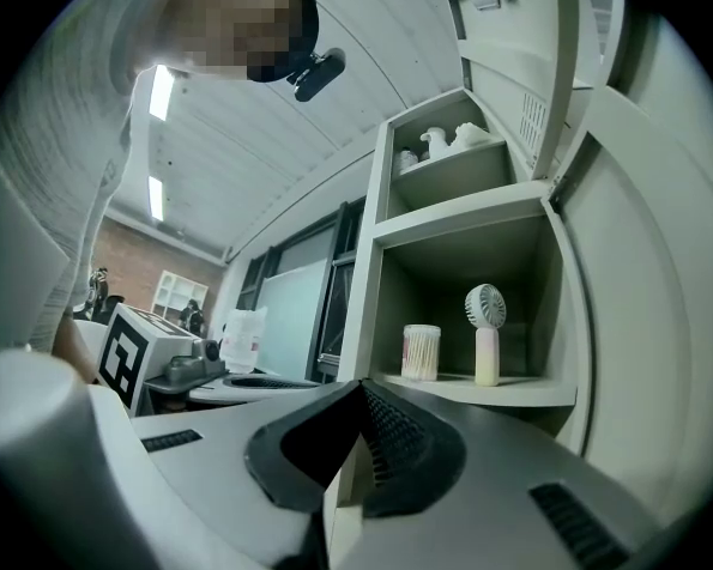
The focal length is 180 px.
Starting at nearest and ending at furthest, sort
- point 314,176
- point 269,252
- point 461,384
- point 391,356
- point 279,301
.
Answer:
point 461,384
point 391,356
point 314,176
point 279,301
point 269,252

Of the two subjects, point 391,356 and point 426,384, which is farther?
point 391,356

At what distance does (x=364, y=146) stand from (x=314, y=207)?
2.866 feet

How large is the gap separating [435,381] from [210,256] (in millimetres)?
4678

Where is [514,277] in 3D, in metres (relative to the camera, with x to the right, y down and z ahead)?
(0.392, -0.021, 0.358)

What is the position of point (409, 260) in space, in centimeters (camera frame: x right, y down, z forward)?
(11.5, -5.4, 38.2)

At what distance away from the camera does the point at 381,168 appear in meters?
0.357

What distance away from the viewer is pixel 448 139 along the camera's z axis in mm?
426

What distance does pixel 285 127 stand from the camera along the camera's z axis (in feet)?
4.368

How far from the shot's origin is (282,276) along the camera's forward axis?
2306mm

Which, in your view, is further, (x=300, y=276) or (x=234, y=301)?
(x=234, y=301)

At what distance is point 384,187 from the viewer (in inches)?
13.47

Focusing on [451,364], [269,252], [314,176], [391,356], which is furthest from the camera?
[269,252]

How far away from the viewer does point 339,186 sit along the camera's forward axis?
161.9 centimetres

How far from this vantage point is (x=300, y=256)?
2.278m

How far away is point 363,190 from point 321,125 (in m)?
0.730

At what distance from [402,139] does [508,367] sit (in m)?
0.742

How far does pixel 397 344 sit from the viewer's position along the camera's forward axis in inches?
13.89

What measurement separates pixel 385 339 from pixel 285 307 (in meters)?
1.857

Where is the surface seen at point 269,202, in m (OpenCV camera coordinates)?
(-1.231, -1.148, 2.294)

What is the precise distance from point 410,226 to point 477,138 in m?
0.280

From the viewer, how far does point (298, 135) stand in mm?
1413

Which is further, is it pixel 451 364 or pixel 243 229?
pixel 243 229
